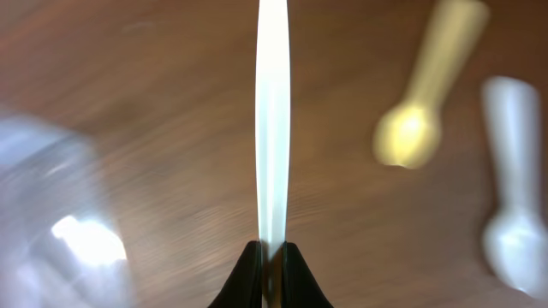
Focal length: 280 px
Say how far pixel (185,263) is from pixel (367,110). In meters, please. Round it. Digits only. 0.22
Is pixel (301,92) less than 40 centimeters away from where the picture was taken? Yes
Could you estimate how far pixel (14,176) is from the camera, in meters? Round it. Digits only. 0.32
